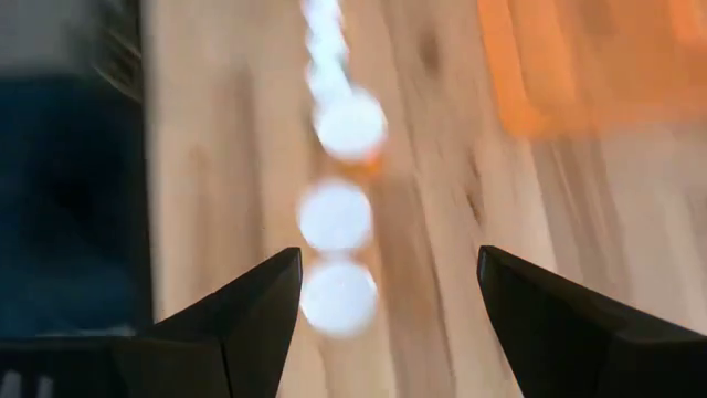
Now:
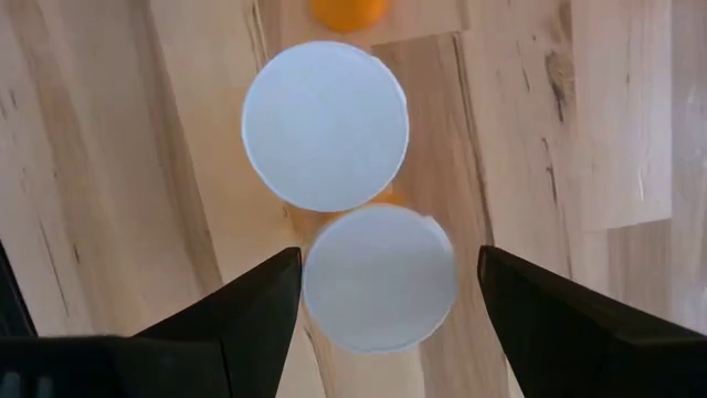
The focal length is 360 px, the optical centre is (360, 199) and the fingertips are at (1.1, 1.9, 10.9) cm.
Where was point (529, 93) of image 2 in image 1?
[457, 207]
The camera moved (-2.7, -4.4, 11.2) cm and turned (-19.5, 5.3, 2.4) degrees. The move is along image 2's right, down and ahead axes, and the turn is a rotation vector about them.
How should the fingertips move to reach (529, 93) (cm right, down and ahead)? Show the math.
Match in image 1: (457, 207)
Lens distortion: small
With the camera's turn undone = (457, 207) rotated by (19.5, -5.3, -2.4) degrees = (424, 78)
Parallax in x = 424 - 529 = -105 px
Pixels from centre = 424 - 360 = 64 px
Depth = (focal length * move right - pixels from centre * move ahead) / parallax = (360 * (-2.7) - 64 * 11.2) / (-105) = (-972 - 716.8) / (-105) = -1688.8 / (-105) = 16.1 cm
Right of the camera = (x - centre x) * depth / focal length = (529 - 360) * 16.1 / 360 = 7.6 cm
Down from the camera = (y - centre y) * depth / focal length = (93 - 199) * 16.1 / 360 = -4.7 cm
From the fingertips = (right, down, depth) - fingertips = (7.6, -4.7, 16.1) - (1.1, 1.9, 10.9) = (6.5, -6.6, 5.2) cm
Between the fingers? no
